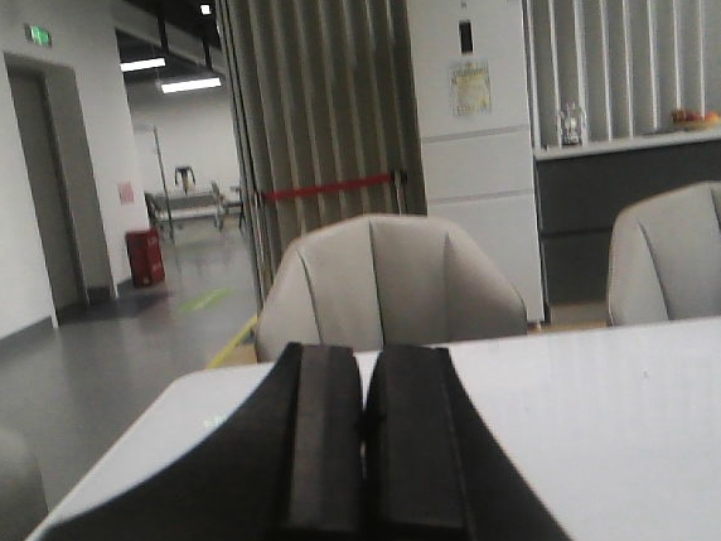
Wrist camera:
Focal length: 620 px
3D distance between the spot at (551, 347) and the spot at (526, 415) ... 8.5 inches.
viewer distance to the spot at (551, 347) ... 33.5 inches.
depth reading for the spot at (340, 540) ... 2.9 inches.
camera range to the spot at (415, 327) ... 46.8 inches.
the spot at (672, 290) distance from lens ... 41.4 inches.
camera range to the spot at (526, 415) ... 25.9 inches.
